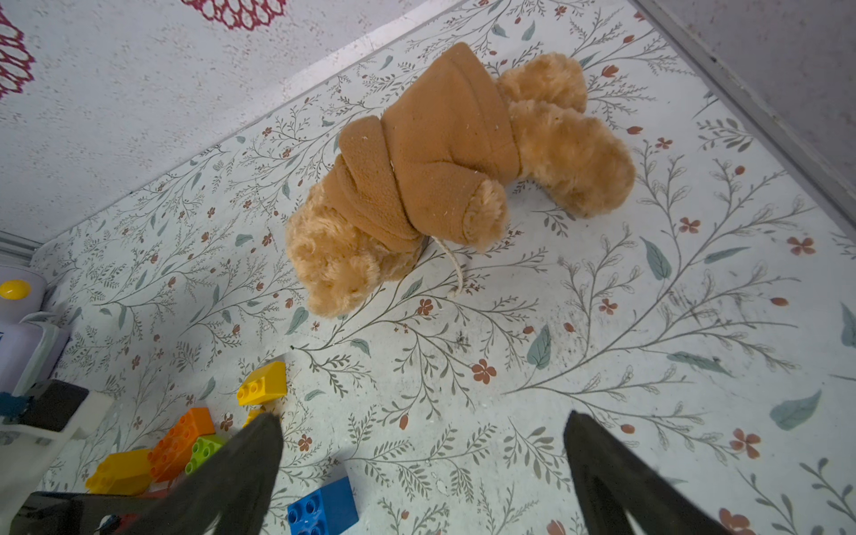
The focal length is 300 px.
To get the brown plush toy over to the lime green brick located at (209, 441), would it have to go right or left in the image? Answer in JSON.

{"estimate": "left"}

gripper needs to close in on the lime green brick located at (209, 441) — up or down in the frame? Answer in JSON.

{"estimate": "down"}

To head to the small blue brick located at (322, 513), should the brown plush toy move down or up in the image? Answer in JSON.

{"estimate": "down"}

